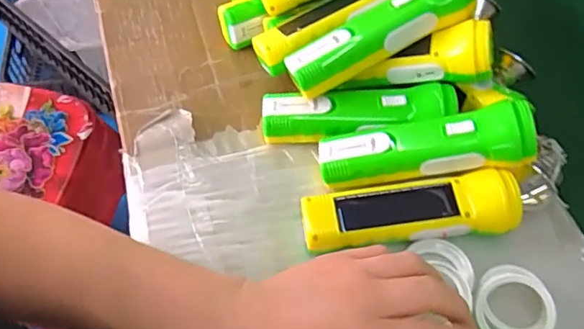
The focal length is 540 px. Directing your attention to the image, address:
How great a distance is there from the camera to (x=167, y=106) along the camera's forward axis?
48.7 centimetres

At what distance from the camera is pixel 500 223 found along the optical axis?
397 millimetres

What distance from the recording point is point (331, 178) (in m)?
0.429

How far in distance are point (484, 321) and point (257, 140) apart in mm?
232

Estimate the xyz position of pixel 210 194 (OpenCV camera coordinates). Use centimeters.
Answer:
(-6.6, 2.4, 43.8)

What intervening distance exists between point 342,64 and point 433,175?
113 millimetres

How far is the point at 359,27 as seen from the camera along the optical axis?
44.1cm

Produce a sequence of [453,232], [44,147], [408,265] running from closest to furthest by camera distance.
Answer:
[408,265] → [453,232] → [44,147]

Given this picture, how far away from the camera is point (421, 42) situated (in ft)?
1.448

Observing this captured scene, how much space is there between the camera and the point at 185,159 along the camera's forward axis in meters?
0.457

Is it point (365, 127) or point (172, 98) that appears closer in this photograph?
point (365, 127)

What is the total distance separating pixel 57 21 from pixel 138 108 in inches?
38.54

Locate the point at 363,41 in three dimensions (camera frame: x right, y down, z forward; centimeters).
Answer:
(5.6, -9.7, 42.6)

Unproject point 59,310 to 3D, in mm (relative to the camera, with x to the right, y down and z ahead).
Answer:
(-137, 86, 318)

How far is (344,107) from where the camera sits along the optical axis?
450 mm

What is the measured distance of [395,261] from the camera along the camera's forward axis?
315 millimetres

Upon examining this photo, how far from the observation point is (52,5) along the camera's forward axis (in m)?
1.320

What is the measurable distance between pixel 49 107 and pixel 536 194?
2.088 feet

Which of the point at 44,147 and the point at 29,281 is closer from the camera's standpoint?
the point at 29,281

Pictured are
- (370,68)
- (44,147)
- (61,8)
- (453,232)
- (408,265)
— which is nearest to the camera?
(408,265)

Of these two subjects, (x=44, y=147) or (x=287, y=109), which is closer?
(x=287, y=109)

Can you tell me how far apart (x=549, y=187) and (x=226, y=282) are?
0.849 feet

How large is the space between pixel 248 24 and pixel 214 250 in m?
0.217
